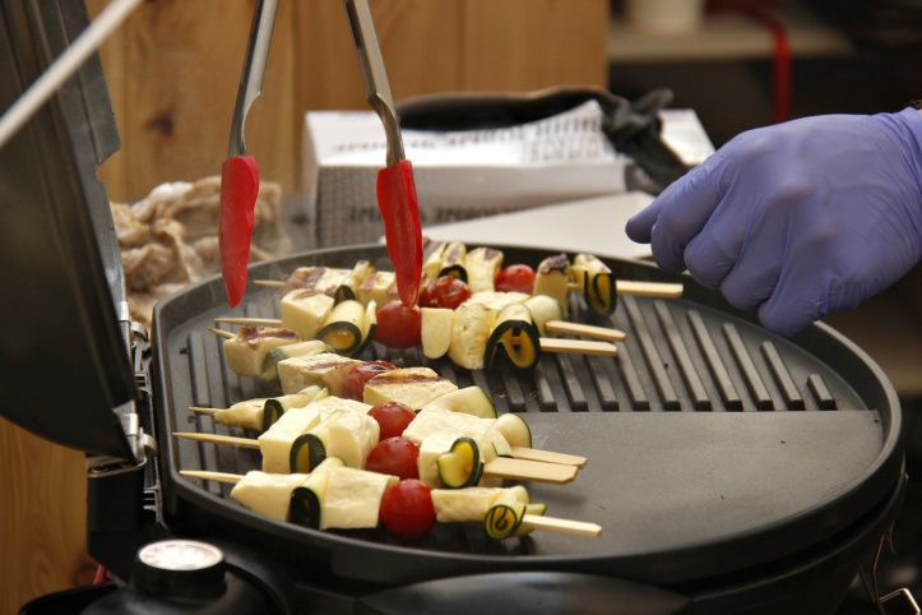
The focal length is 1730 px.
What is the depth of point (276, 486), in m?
0.905
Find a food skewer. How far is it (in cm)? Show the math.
Location: (524, 519)
Opposite edges: (180, 474), (601, 531)
Apparent span = √((601 − 180)² + (531 − 474)²) = 425 px
Actual span ≈ 21.9 cm
Depth = focal length × actual span ÷ apparent span = 1730 × 21.9 ÷ 425 = 89.1 cm
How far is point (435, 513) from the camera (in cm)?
92.3
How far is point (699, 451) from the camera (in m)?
1.003
